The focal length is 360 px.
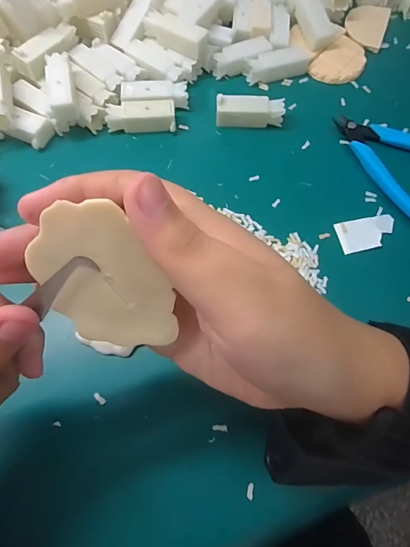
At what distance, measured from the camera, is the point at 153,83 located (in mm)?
335

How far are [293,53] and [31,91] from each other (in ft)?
0.831

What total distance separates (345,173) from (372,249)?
0.077 metres

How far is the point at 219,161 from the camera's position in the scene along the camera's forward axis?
325 millimetres

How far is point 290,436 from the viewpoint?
19.4 cm

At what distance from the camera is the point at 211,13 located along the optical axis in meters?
0.362

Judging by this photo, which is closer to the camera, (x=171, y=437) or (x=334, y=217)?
(x=171, y=437)

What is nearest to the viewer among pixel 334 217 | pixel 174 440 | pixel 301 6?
pixel 174 440

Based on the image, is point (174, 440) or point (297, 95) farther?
point (297, 95)

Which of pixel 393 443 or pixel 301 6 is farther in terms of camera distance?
pixel 301 6

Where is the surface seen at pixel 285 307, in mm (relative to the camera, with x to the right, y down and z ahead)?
(27, 11, 123)

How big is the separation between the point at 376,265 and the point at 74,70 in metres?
0.318

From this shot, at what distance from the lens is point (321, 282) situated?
279mm

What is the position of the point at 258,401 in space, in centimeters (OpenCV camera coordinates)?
(2.5, 5.9, 16.7)

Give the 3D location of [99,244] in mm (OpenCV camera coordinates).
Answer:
(-40, -11, 136)

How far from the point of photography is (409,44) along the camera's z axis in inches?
15.32

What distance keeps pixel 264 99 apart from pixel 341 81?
9.8 cm

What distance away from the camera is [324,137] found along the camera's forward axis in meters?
0.334

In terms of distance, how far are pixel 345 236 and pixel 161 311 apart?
7.94 inches

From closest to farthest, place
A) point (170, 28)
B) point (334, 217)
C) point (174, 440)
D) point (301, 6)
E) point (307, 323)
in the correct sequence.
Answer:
point (307, 323), point (174, 440), point (334, 217), point (170, 28), point (301, 6)

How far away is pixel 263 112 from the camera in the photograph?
327 millimetres

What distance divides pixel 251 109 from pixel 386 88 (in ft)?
0.493

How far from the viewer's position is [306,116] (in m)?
0.344
